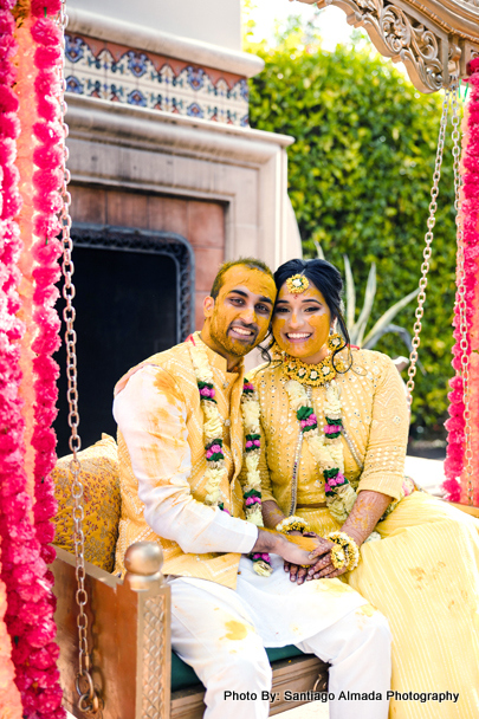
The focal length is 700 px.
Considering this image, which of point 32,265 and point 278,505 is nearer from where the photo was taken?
point 32,265

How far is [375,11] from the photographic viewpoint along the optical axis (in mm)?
3324

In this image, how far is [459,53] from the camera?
372cm

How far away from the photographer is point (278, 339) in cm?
333

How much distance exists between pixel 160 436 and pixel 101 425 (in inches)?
129

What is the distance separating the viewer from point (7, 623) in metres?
2.22

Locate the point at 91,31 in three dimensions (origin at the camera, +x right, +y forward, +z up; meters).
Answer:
(-1.08, 5.09, 2.40)

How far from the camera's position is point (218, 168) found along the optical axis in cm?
579

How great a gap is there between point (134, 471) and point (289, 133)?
6570 mm

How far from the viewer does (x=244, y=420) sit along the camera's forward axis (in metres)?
3.21

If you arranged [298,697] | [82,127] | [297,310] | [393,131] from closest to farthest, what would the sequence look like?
[298,697] → [297,310] → [82,127] → [393,131]

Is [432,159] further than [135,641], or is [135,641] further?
[432,159]

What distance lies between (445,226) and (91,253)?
510 centimetres

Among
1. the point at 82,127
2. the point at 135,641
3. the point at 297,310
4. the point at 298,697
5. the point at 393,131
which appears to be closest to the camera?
the point at 135,641

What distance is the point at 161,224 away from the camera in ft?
18.4

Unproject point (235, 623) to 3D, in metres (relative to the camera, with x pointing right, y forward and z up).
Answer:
(-0.01, 2.48, -0.94)

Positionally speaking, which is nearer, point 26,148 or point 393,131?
point 26,148

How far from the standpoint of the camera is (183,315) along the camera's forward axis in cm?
582

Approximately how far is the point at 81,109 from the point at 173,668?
3.89 m

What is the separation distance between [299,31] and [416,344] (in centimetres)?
891

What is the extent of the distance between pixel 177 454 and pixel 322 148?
6.48m

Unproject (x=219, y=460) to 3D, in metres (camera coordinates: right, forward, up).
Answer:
(-0.08, 2.87, -0.42)

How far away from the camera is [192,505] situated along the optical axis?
2650 mm
